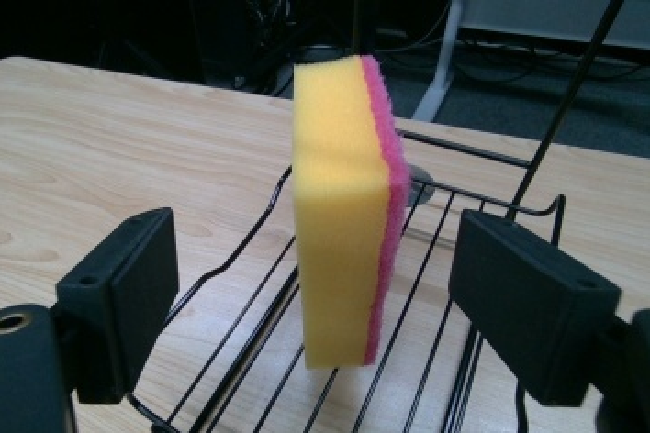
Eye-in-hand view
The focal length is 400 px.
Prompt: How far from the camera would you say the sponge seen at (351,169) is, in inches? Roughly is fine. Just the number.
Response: 4

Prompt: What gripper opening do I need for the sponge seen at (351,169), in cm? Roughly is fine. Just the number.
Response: 3

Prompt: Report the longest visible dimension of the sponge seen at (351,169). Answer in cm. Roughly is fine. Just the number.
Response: 12

